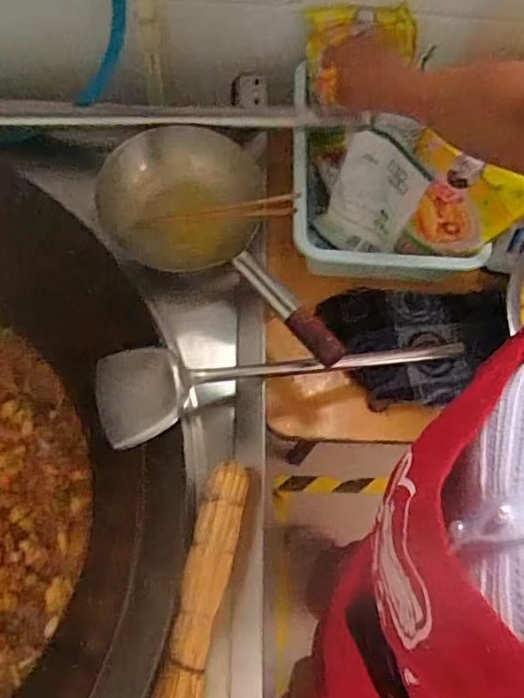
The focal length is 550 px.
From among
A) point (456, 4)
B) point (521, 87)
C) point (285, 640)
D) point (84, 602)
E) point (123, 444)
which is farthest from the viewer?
point (285, 640)

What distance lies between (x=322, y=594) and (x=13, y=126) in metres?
1.165

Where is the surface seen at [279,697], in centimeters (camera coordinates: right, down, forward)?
(4.1, 81.9, 126.1)

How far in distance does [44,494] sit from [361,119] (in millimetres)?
729

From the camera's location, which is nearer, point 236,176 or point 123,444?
point 123,444

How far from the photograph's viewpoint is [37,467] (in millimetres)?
837

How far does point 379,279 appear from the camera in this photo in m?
0.881

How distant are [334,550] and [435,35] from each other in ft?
3.713

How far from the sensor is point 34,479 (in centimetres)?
83.0

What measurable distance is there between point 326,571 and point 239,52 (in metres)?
1.146

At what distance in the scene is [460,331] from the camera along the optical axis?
84.7 centimetres

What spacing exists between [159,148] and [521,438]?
69.3 centimetres

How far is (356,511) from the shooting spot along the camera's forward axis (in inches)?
58.21

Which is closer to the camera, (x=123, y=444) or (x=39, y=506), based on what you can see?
(x=123, y=444)

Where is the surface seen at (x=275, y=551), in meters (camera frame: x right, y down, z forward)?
(0.036, 0.522, 1.401)

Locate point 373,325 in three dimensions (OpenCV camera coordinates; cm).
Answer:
(16.6, -3.3, 83.2)

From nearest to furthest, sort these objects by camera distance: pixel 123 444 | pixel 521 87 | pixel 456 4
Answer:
pixel 521 87, pixel 123 444, pixel 456 4

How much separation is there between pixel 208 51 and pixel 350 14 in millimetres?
231

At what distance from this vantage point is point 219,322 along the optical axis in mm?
865

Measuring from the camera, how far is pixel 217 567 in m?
0.605

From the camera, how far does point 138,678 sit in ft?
1.865

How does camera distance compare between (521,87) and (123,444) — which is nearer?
(521,87)

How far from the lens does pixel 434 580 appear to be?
0.269 m
